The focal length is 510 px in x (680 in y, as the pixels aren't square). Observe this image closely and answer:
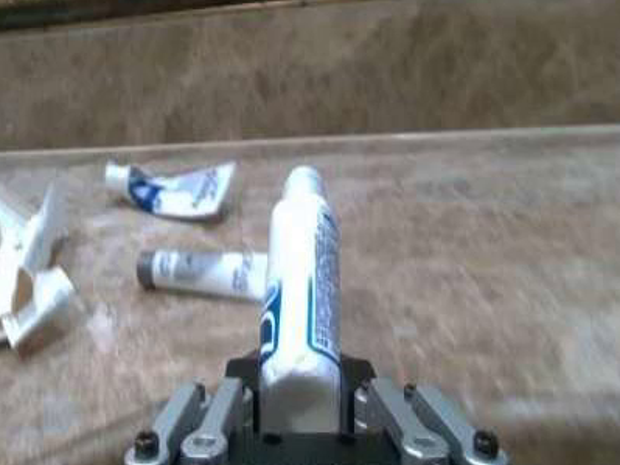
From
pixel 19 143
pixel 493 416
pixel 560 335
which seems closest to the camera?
pixel 493 416

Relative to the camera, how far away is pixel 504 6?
0.58 meters

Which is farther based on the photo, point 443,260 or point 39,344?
point 443,260

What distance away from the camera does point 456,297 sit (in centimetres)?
37.1

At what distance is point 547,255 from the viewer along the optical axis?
1.329 feet

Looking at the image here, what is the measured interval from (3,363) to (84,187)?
27.6 centimetres

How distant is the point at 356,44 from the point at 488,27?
149 mm

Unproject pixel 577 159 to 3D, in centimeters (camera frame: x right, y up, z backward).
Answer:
(27.7, 5.7, -54.5)

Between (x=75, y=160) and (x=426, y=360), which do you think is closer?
(x=426, y=360)

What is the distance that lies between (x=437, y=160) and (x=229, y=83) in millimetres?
267

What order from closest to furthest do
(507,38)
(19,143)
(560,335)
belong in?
(560,335)
(507,38)
(19,143)

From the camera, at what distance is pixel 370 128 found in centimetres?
63.6

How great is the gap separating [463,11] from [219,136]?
1.044 feet

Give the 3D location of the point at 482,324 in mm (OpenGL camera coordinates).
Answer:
(114, -46, -346)

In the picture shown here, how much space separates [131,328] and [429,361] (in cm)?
20.8

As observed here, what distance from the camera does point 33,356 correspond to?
0.34 m

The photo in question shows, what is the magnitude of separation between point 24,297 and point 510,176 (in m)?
0.45

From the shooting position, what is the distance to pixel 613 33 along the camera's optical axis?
0.57 m

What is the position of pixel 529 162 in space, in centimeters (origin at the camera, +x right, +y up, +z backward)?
(22.8, 5.5, -54.4)

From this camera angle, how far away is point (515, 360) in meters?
0.32

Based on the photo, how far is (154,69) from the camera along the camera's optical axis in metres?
0.64

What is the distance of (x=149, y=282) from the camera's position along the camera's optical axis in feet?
1.29

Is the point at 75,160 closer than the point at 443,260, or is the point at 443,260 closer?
the point at 443,260
